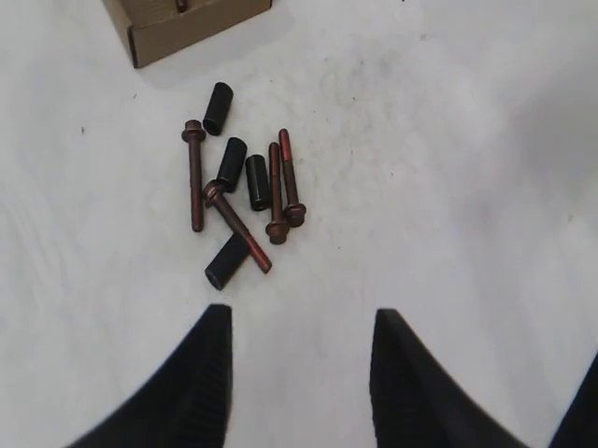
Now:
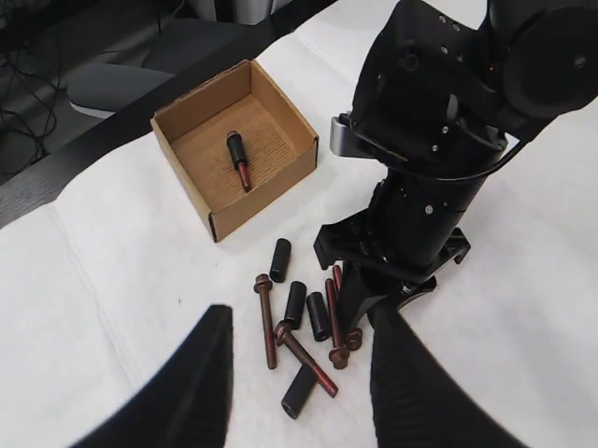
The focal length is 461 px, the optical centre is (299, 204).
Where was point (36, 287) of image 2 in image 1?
out of view
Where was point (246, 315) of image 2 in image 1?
[171, 165]
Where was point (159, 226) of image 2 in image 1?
[57, 36]
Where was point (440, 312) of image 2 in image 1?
[393, 195]
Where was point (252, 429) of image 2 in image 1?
[166, 297]
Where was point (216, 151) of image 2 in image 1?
out of view
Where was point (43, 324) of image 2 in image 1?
out of view
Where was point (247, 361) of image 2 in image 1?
[166, 221]
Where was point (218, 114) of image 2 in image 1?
out of view
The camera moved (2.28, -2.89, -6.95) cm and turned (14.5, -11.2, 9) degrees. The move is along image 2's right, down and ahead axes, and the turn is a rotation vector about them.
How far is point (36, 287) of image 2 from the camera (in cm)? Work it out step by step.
In image 1: out of view, so can't triangulate
Depth by eye ≈ 43.0 cm
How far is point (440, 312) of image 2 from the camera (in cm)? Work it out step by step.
In image 1: (393, 195)
Lens distortion: small
With the camera's turn undone = (393, 195) rotated by (-14.5, 11.2, -9) degrees = (503, 293)
Parallax in x = 503 - 440 = 63 px
Pixels from centre = 503 - 299 = 204 px
Depth = (focal length * move right - pixels from centre * move ahead) / parallax = (461 * 2.28 - 204 * (-6.95)) / 63 = (1051.08 - (-1417.8)) / 63 = 2468.88 / 63 = 39.2 cm
